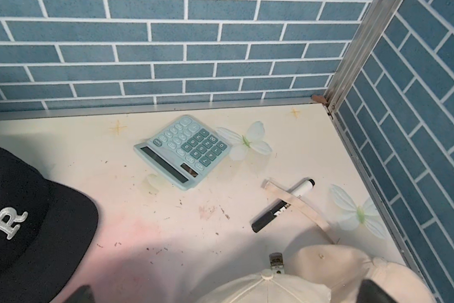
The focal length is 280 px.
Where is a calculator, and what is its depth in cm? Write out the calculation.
Location: (186, 150)
Endpoints: (162, 130), (208, 172)
Apparent span = √((208 - 162)² + (172 - 130)²) = 62 px
Real span ≈ 12.0 cm
Depth = focal length · real span / apparent span = 280 · 12.0 / 62 = 54.2 cm
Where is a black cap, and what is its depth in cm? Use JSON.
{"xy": [19, 223], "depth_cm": 36.9}
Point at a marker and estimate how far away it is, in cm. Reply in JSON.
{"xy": [307, 183], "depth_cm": 52.8}
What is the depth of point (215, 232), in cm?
46.0
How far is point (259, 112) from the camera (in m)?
0.638
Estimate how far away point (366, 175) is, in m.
0.591
